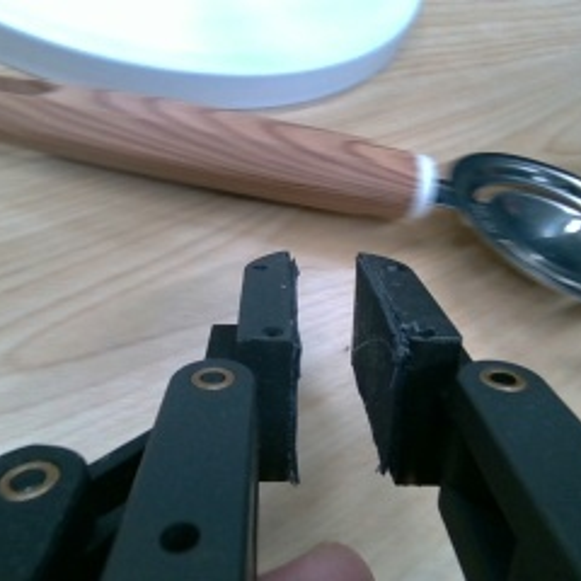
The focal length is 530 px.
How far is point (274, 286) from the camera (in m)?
0.086
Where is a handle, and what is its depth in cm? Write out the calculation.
Location: (233, 151)
Edges: (172, 180), (187, 104)
Apparent span = √((187 − 172)² + (180 − 104)²) = 77 px
Actual span ≈ 1.8 cm
Depth = focal length × actual span ÷ apparent span = 530 × 1.8 ÷ 77 = 12.4 cm
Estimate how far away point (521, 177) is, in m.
0.153
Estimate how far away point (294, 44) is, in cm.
16.5
